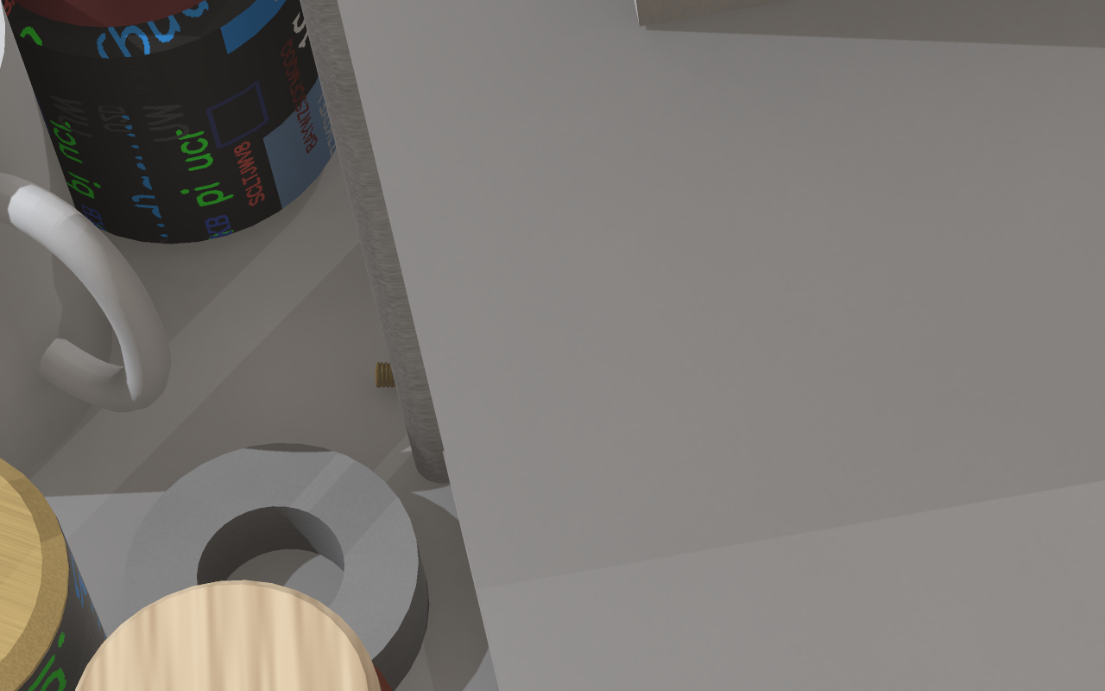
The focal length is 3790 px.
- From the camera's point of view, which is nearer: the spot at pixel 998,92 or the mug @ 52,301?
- The spot at pixel 998,92
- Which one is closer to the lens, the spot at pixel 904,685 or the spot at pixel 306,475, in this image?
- The spot at pixel 904,685
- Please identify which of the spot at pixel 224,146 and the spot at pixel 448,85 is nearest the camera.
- The spot at pixel 448,85
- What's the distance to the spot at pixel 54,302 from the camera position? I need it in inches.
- ~32.6 inches
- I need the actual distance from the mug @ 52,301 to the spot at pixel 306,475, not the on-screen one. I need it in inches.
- ~2.6 inches
